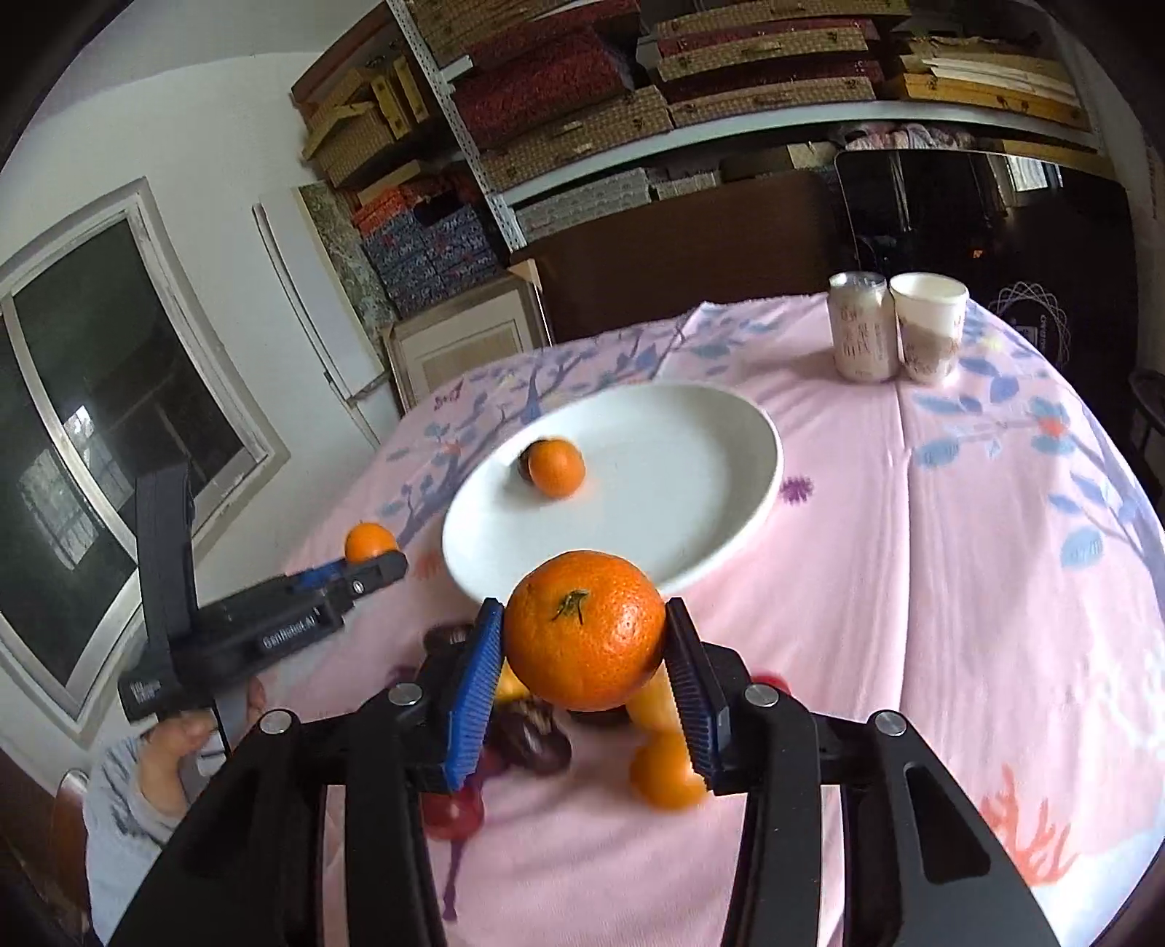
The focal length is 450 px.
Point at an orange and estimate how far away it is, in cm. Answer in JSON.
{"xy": [584, 619], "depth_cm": 10.2}
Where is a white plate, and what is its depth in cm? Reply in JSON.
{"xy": [685, 465], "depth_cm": 33.9}
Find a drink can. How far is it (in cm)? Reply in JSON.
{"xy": [863, 323], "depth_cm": 30.2}
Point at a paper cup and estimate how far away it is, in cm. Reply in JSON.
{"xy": [928, 301], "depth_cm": 24.7}
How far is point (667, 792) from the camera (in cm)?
15.0
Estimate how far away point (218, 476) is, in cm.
105.5
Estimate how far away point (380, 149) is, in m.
1.041
